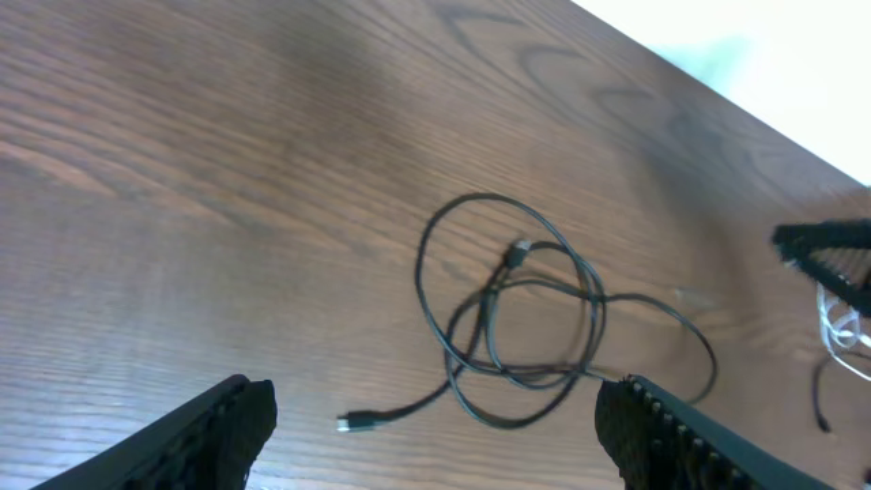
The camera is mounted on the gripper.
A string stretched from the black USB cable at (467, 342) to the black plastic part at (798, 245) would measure 25.1 cm.
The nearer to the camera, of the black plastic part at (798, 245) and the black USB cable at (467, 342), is the black plastic part.
